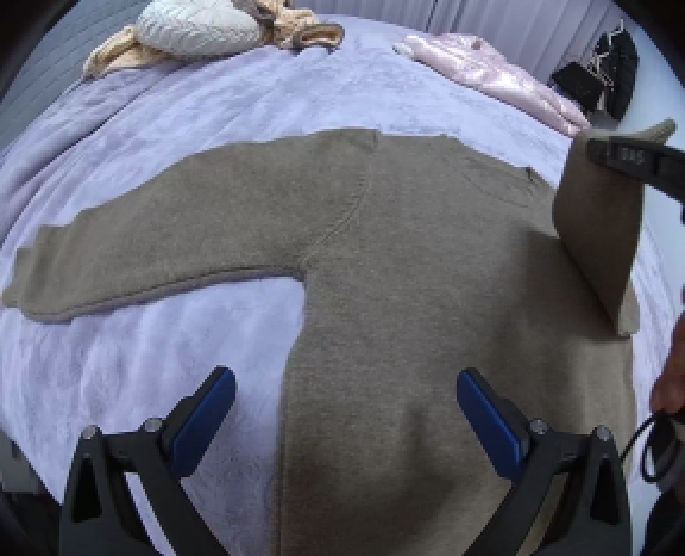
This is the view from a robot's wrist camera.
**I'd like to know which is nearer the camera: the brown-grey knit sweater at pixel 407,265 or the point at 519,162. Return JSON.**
{"value": "brown-grey knit sweater at pixel 407,265"}

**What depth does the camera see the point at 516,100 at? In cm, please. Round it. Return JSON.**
{"value_cm": 42}

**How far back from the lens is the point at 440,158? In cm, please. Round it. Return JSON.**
{"value_cm": 25}

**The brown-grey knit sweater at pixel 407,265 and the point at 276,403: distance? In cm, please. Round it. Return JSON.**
{"value_cm": 13}

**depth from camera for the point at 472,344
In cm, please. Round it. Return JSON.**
{"value_cm": 17}

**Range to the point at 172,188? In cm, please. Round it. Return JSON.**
{"value_cm": 19}

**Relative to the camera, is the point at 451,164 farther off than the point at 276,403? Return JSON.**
{"value": true}

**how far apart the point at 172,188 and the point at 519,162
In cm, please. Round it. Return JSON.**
{"value_cm": 43}

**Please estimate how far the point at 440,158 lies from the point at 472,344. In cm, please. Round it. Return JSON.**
{"value_cm": 20}

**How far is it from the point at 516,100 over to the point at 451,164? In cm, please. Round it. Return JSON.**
{"value_cm": 48}

